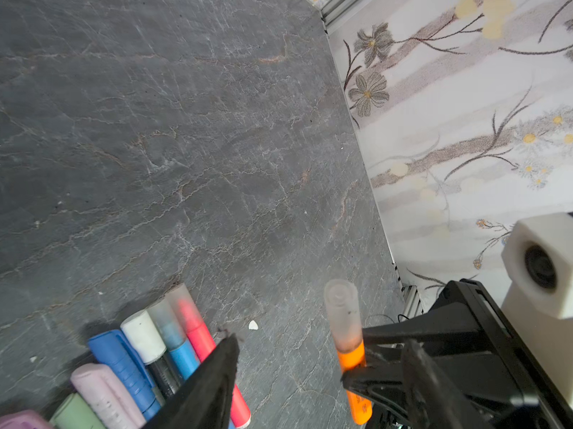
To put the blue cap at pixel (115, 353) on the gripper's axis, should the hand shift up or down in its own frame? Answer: down
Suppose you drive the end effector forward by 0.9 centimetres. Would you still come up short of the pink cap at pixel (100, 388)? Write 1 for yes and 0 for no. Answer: 1
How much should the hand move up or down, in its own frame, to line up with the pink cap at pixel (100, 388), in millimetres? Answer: down 68 millimetres
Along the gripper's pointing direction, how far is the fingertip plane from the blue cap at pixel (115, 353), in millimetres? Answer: 37 millimetres
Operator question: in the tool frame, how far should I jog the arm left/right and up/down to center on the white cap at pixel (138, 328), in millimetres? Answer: left 123 millimetres, then down 54 millimetres
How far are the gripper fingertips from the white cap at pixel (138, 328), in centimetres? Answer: 14.4 centimetres
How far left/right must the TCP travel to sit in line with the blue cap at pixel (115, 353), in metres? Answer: left 0.131 metres
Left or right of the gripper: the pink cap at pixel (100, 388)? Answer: left
